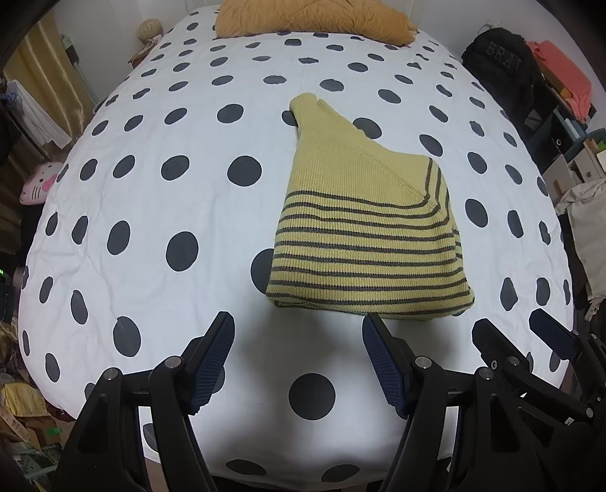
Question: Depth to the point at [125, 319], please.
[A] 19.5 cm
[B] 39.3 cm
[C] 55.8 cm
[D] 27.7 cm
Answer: D

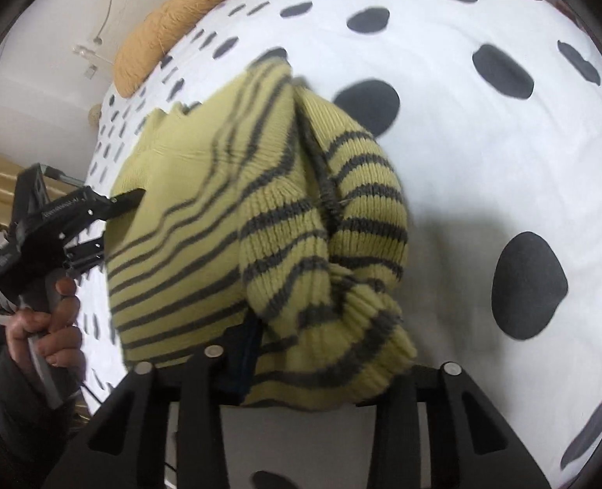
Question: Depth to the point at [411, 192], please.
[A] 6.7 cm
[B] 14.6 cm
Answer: B

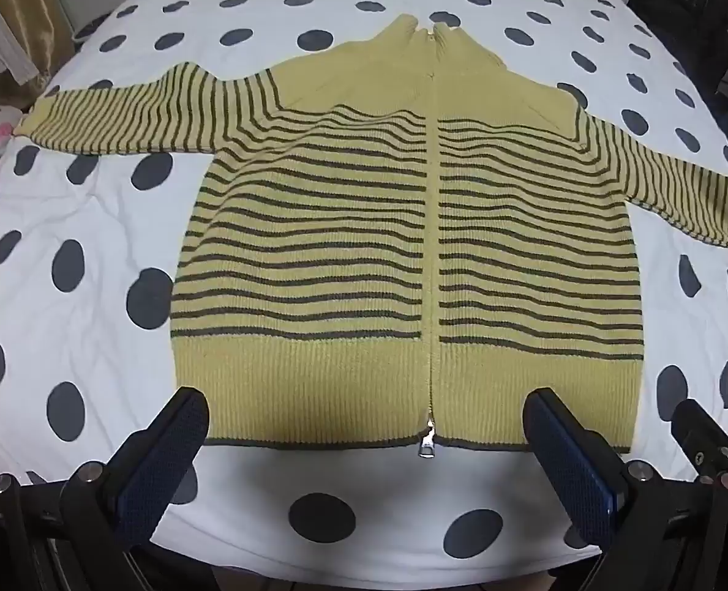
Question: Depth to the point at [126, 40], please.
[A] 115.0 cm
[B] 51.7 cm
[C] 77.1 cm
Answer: B

